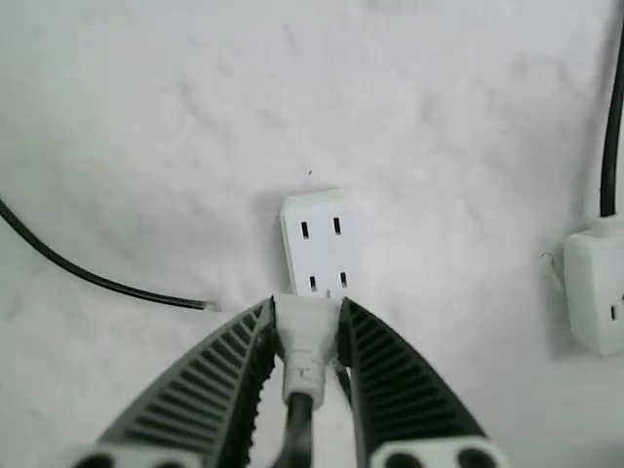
(1) Give me the depth of point (87, 422).
A. 0.226 metres
B. 0.124 metres
Solution: A
(2) Compute the depth of the white outlet block located at (320, 249) in camera coordinates.
A. 0.383 metres
B. 0.081 metres
C. 0.176 metres
D. 0.037 metres
Solution: C
(3) Estimate the distance from the camera to point (524, 430).
A. 0.216 metres
B. 0.103 metres
C. 0.049 metres
Solution: A
(4) Depth to point (122, 396), please.
A. 0.220 metres
B. 0.358 metres
Solution: A
(5) What's the range from the camera to point (377, 431)?
A. 0.344 metres
B. 0.171 metres
C. 0.085 metres
Solution: C
